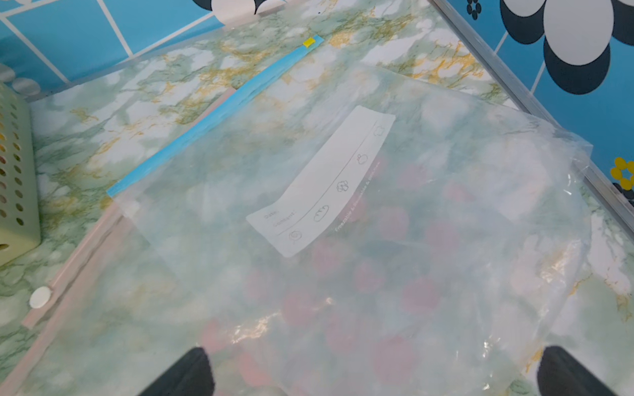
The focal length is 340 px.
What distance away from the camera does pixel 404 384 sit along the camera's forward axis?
23.8 centimetres

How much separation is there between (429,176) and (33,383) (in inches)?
13.58

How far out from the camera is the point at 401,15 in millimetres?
409

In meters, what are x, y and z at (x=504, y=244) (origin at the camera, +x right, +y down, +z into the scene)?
(0.156, 0.035, 0.263)

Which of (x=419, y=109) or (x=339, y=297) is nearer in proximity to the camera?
(x=339, y=297)

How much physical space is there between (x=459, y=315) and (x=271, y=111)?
0.263 metres

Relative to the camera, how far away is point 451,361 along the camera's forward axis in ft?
0.780

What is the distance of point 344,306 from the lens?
0.270 metres

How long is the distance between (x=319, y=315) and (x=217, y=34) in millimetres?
361

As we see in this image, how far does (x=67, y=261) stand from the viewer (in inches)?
13.34

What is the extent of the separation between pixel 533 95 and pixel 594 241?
20.2 centimetres

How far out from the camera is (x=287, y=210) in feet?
1.034

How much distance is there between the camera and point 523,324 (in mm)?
236

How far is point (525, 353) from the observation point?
0.751ft

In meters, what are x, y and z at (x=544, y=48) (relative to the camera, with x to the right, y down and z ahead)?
(0.257, -0.158, 0.340)

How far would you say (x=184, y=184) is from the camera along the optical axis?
1.150 ft

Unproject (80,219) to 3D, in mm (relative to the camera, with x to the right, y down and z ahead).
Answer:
(-217, 17, 357)

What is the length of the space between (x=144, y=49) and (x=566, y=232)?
537 millimetres

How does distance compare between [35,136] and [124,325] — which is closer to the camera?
[124,325]

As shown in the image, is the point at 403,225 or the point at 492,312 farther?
the point at 403,225

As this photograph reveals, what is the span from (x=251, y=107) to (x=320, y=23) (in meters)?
0.147

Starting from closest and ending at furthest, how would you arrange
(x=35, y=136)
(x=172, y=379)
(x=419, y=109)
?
(x=172, y=379) < (x=419, y=109) < (x=35, y=136)

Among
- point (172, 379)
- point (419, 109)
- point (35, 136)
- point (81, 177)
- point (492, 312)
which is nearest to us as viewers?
point (172, 379)
